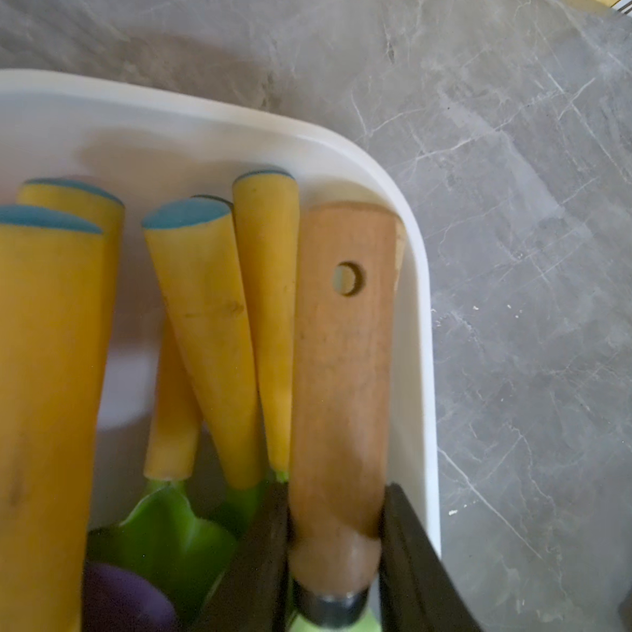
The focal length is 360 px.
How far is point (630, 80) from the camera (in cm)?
31.8
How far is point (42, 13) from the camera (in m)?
0.151
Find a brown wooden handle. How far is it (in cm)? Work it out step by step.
Position in the image: (348, 233)
Endpoints: (329, 596), (350, 202)
Size in the image = √((350 − 329)² + (596 − 202)²) = 395 px
True size ≈ 7.8 cm
Depth = focal length × true size / size in the image = 360 × 7.8 / 395 = 7.1 cm
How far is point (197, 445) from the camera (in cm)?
13.6
